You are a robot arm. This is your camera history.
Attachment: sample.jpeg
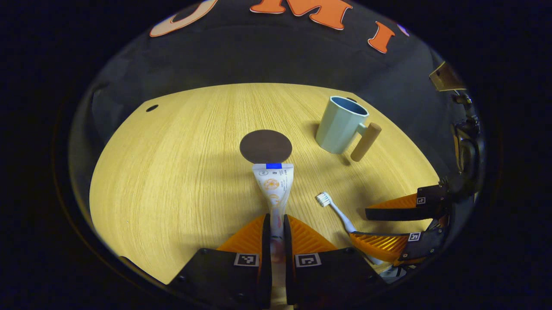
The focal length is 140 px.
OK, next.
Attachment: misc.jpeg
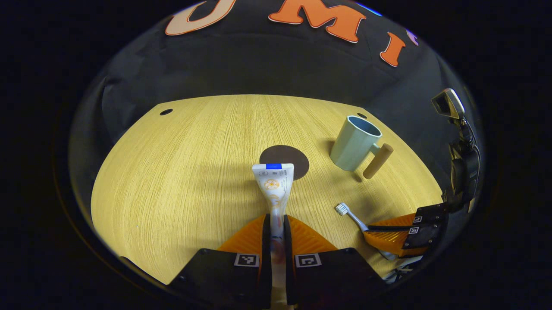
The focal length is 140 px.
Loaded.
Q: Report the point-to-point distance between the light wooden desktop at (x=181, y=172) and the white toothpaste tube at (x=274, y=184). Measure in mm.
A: ~179 mm
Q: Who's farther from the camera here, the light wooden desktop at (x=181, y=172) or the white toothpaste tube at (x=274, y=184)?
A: the light wooden desktop
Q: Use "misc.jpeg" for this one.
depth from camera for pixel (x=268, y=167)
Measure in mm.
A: ~138 mm
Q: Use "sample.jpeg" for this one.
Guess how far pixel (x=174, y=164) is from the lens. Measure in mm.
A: ~204 mm
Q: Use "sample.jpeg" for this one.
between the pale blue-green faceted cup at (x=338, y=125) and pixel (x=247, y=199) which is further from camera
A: the pale blue-green faceted cup at (x=338, y=125)
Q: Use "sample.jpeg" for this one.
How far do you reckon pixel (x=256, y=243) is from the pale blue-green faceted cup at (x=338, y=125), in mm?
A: ~222 mm
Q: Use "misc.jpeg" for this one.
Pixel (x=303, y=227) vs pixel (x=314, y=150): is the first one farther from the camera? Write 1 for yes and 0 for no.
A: 0
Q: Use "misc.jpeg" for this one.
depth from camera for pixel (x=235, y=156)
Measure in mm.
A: ~247 mm
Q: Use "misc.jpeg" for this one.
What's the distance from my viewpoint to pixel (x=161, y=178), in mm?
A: ~185 mm
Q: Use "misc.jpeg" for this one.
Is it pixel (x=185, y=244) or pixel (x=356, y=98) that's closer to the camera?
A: pixel (x=185, y=244)
